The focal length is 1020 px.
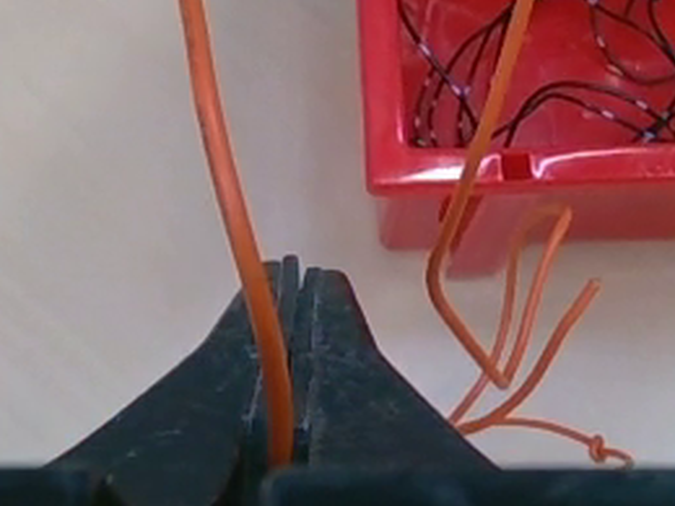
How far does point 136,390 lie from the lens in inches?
11.75

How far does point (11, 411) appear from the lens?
296 mm

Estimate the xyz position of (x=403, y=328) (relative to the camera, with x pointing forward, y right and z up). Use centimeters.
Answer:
(30.6, 2.0, -2.2)

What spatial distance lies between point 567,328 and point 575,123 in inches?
2.60

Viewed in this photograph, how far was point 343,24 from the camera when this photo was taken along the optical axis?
1.101 feet

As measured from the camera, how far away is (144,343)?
0.302m

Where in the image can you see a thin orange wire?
(198, 3)

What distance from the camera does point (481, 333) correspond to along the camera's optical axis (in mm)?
306

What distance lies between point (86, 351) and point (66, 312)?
14 millimetres

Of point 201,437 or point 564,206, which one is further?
point 564,206

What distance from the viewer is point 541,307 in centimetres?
30.8

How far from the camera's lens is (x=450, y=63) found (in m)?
0.328

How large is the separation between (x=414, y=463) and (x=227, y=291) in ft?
0.760

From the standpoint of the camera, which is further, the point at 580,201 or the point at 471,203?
the point at 580,201

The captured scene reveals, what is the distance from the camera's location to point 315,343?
11.0 cm

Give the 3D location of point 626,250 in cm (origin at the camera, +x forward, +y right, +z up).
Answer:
(31.4, 8.9, 0.1)

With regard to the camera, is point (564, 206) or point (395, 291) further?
point (395, 291)
